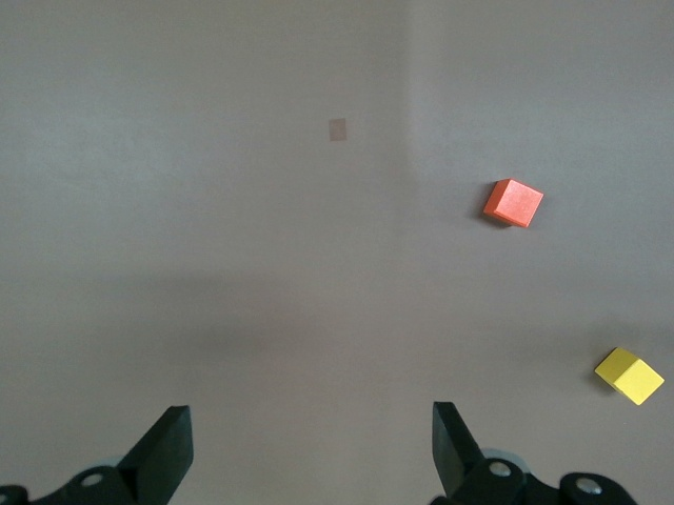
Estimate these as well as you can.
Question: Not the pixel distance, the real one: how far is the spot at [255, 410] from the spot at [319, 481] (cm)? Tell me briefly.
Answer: Straight-line distance, the spot at [255, 410] to the spot at [319, 481]: 15.1 cm.

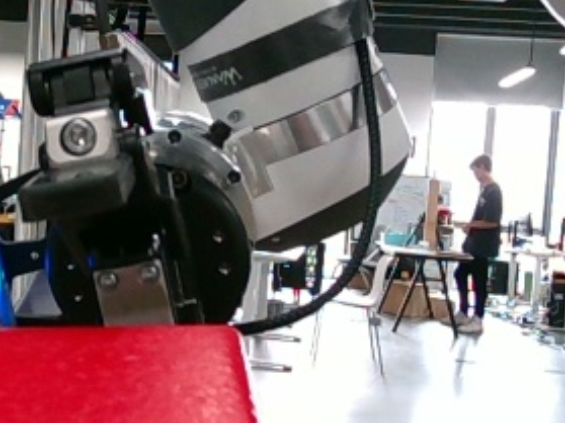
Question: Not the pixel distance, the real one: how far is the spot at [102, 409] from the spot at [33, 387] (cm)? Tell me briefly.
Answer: Straight-line distance, the spot at [102, 409] to the spot at [33, 387]: 1.4 cm.

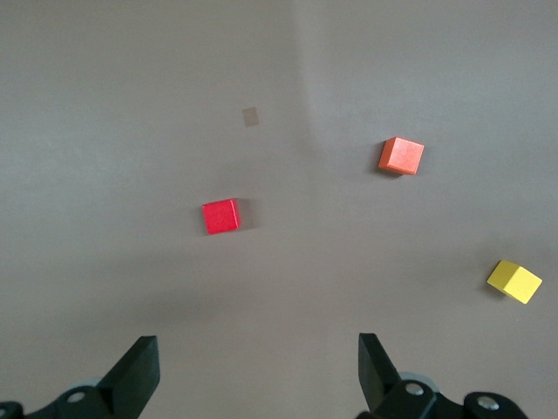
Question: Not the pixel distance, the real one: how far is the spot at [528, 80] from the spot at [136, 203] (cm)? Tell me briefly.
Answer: Straight-line distance, the spot at [528, 80] to the spot at [136, 203]: 70.7 cm.

